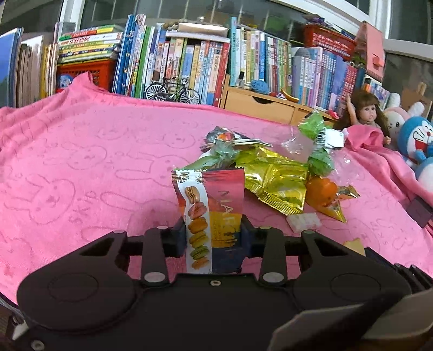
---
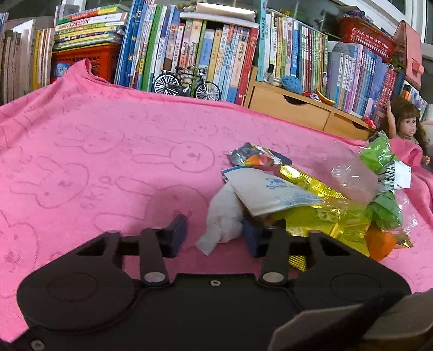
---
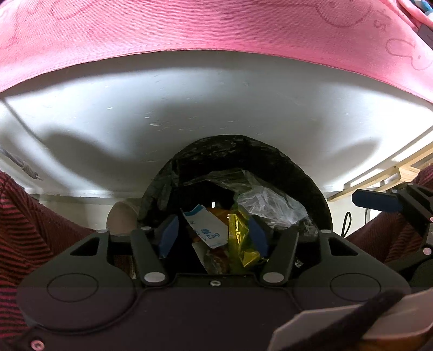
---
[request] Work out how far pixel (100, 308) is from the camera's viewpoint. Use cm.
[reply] 4.0
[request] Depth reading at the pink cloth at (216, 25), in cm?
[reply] 11.7
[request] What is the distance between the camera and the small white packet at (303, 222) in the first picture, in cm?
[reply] 22.7
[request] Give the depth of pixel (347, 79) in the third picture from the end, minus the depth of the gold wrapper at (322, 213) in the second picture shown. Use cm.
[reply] 46.3
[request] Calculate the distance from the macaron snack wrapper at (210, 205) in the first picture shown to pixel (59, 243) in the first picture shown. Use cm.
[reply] 15.3
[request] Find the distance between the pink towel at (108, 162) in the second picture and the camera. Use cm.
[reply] 22.6
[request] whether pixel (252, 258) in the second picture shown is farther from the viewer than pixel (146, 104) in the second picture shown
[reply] nope
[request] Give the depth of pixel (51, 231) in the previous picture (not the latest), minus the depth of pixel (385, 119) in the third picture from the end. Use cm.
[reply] -38.5
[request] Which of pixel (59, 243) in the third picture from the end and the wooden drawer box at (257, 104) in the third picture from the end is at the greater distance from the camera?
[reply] wooden drawer box at (257, 104) in the third picture from the end
